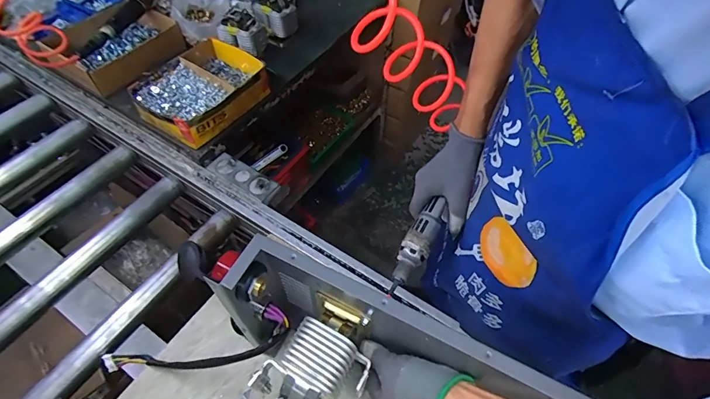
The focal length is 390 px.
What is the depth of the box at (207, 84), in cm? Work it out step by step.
Endpoints: (148, 123), (255, 57)
Physical size ≈ 27.6 cm
Size in the image = √((255 − 148)² + (123 − 57)²) = 126 px
Distance = focal length × physical size / size in the image = 390 × 27.6 / 126 = 85.4 cm
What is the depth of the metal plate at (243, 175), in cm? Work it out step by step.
Endpoints: (214, 159), (274, 196)
Physical size ≈ 14.2 cm
Size in the image = √((274 − 214)² + (196 − 159)²) = 70 px
Distance = focal length × physical size / size in the image = 390 × 14.2 / 70 = 79.1 cm
